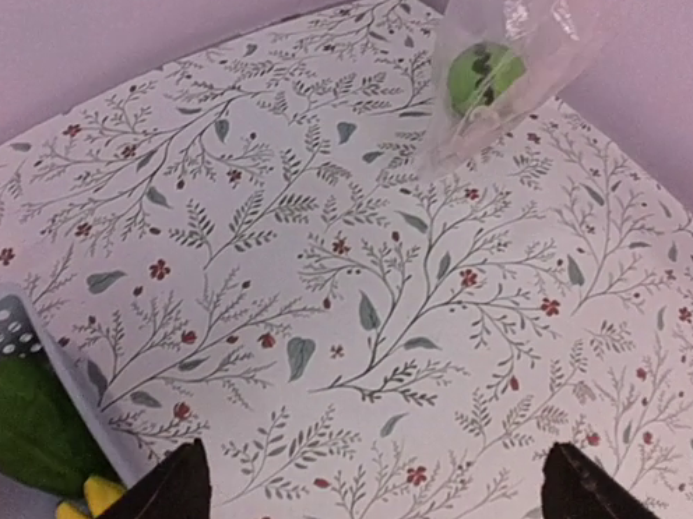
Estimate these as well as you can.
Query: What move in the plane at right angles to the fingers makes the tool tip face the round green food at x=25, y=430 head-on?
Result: 190 mm left, then 96 mm down
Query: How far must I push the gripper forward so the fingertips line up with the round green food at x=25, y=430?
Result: 67 mm
